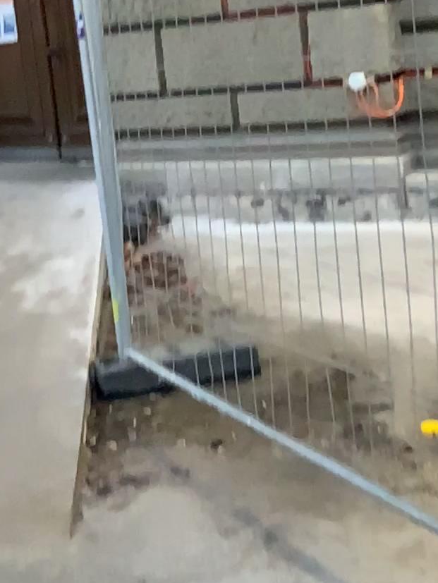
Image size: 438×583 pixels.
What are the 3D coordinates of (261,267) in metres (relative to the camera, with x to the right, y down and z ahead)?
(0.13, -0.08, 3.60)

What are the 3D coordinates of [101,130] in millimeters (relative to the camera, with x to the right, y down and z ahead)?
(-469, -648, 4496)

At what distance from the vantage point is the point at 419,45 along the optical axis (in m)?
2.65

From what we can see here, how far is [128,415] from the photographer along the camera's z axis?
448 cm

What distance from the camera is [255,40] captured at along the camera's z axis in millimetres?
3356

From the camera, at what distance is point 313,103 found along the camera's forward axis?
3.13m

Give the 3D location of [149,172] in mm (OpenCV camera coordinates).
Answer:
(-257, -444, 4214)

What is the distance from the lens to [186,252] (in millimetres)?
4019

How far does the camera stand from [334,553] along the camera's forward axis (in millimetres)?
3246

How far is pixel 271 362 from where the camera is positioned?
3667mm

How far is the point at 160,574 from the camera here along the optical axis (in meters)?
3.16

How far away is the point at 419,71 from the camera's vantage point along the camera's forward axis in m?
2.66
